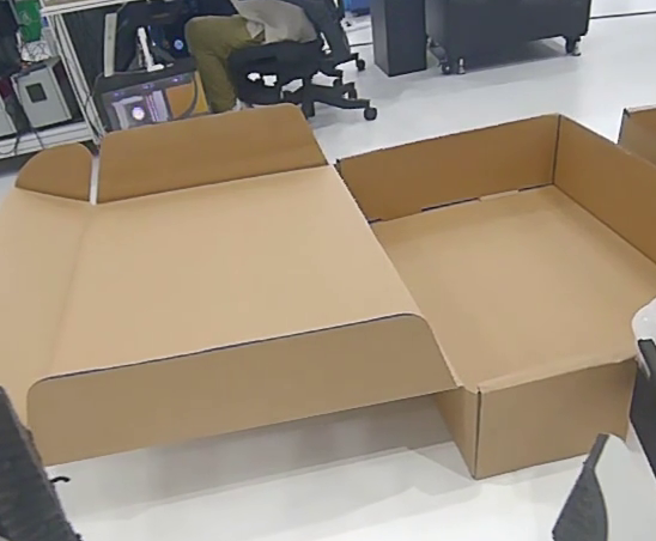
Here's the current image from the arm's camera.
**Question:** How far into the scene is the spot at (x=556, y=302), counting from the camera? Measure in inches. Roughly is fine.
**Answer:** Close to 17 in.

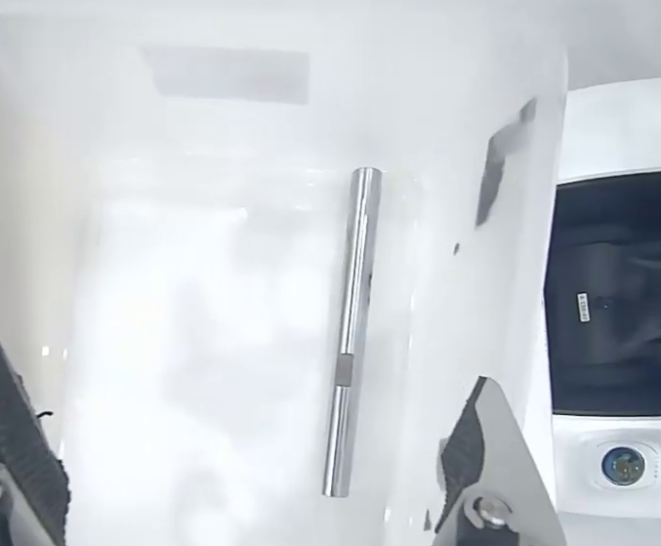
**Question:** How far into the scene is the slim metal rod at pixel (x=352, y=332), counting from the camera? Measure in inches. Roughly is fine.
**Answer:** Close to 9 in.

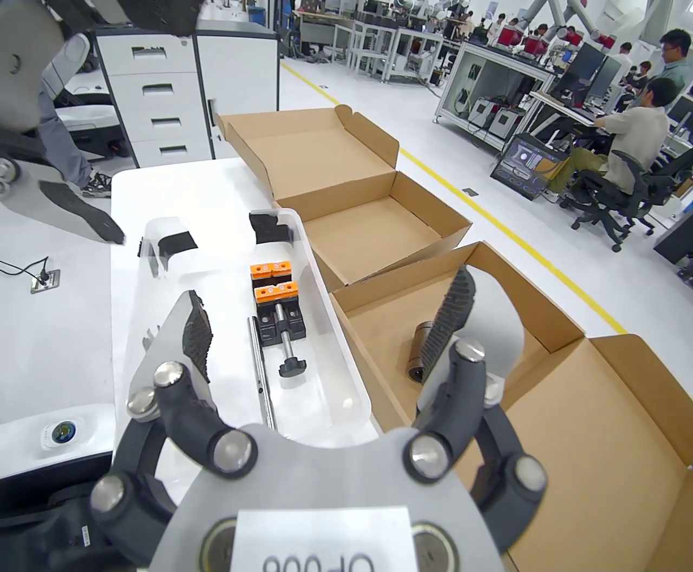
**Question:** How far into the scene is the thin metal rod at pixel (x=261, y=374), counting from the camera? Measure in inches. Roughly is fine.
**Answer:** Close to 12 in.

